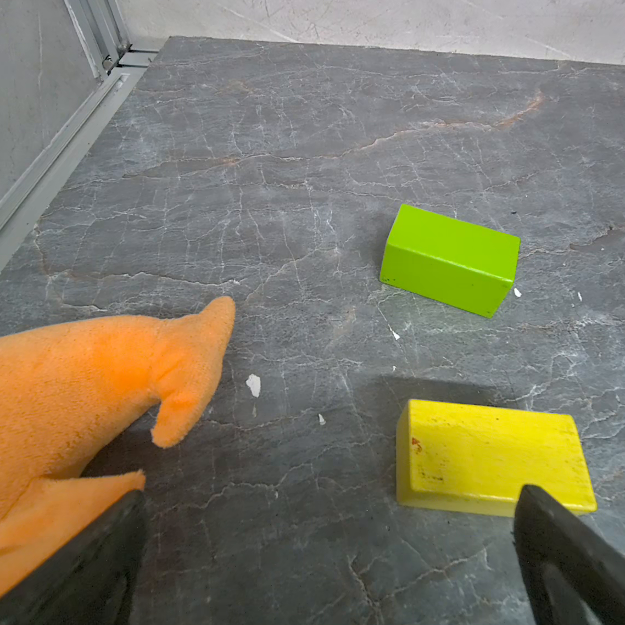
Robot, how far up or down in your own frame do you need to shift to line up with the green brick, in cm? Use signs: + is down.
-2.9

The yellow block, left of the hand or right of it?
right

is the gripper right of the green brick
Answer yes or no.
no

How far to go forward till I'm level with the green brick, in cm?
9.9

